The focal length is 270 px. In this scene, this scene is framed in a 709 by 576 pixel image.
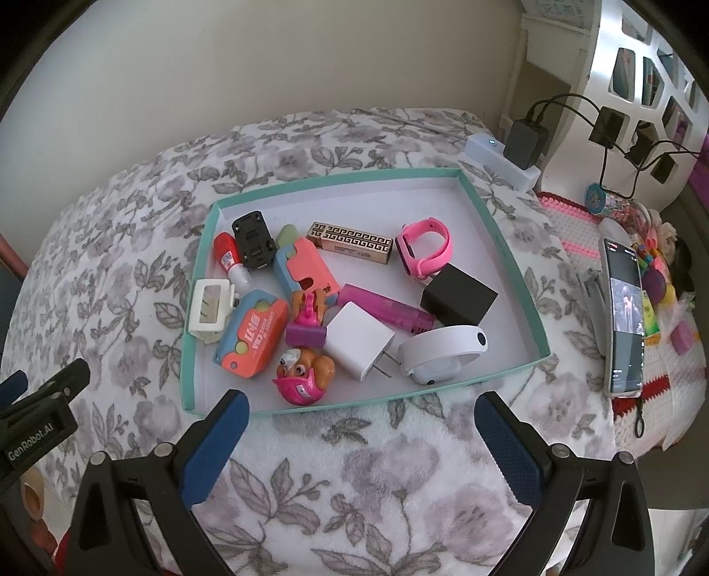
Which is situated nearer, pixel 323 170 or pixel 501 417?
pixel 501 417

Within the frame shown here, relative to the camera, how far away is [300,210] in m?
0.29

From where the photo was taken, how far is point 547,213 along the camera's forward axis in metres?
0.30

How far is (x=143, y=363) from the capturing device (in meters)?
0.22

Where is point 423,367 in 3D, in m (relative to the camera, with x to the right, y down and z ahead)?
(0.045, 0.039, 0.186)

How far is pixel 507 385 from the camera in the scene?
198 mm

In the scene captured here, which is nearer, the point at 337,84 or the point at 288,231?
the point at 288,231

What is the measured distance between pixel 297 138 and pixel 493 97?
441 millimetres

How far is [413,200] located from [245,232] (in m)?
0.19

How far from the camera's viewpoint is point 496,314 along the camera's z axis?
0.23 m

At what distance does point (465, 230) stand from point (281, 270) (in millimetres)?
192

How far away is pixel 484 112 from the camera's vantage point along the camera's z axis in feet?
1.45

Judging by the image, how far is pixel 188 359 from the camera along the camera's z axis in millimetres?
193

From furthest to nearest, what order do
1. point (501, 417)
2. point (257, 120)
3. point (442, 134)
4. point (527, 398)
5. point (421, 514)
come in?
point (257, 120) > point (442, 134) > point (527, 398) > point (421, 514) > point (501, 417)

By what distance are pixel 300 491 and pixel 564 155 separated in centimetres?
49.7

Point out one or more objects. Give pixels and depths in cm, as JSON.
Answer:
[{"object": "teal tray", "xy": [505, 248], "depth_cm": 22.6}]

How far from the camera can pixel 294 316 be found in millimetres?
179

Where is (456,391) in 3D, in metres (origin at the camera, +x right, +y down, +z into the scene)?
(0.076, 0.062, 0.199)
